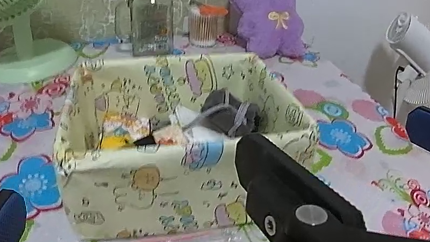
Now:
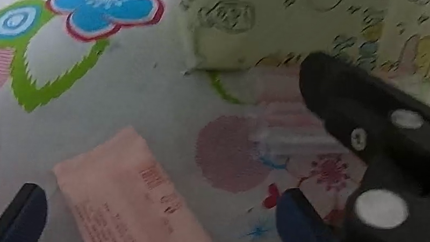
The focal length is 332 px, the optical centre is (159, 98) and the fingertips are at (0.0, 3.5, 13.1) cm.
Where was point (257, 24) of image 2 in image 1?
[106, 220]
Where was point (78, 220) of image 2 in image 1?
out of view
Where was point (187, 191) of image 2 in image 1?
out of view
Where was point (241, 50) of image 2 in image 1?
[103, 231]
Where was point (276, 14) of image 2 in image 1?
[115, 214]
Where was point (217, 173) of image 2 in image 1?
out of view
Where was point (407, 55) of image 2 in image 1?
[220, 215]
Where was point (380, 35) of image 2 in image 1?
[191, 211]
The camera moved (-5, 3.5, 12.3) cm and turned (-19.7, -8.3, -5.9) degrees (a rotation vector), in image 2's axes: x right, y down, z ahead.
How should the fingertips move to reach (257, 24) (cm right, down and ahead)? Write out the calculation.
Match in image 1: (106, 220)
Lens distortion: too large to triangulate
Estimated depth ≈ 13.5 cm
Right of the camera ≈ 4.2 cm
Down from the camera ≈ -3.2 cm
From the fingertips = (right, down, depth) − fingertips = (4.2, -3.2, 13.5) − (0.0, 3.5, 13.1) = (4.2, -6.7, 0.4) cm
Between the fingers? no
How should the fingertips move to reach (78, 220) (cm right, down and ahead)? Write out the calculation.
Match in image 1: out of view, so can't triangulate
Estimated depth ≈ 11.2 cm
Right of the camera ≈ -3.0 cm
Down from the camera ≈ 4.4 cm
From the fingertips = (right, down, depth) − fingertips = (-3.0, 4.4, 11.2) − (0.0, 3.5, 13.1) = (-3.0, 0.9, -1.9) cm
Between the fingers? maybe
